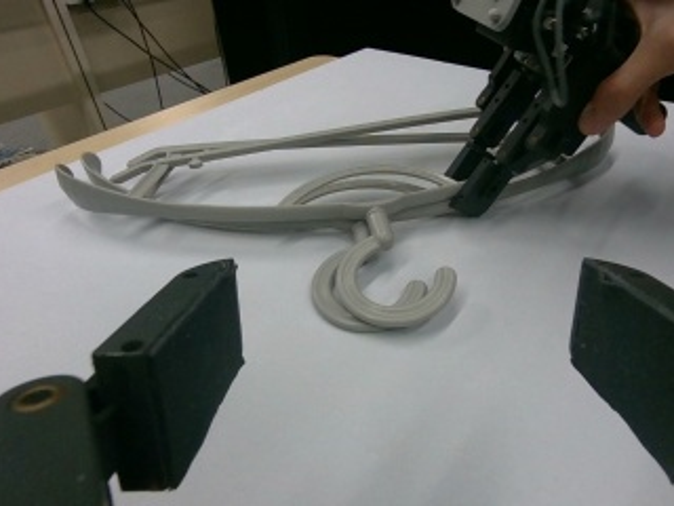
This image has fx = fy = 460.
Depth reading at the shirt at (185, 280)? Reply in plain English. I'd need a view that shows the shirt, and this one doesn't.
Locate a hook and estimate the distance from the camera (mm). (390, 317), 237 mm
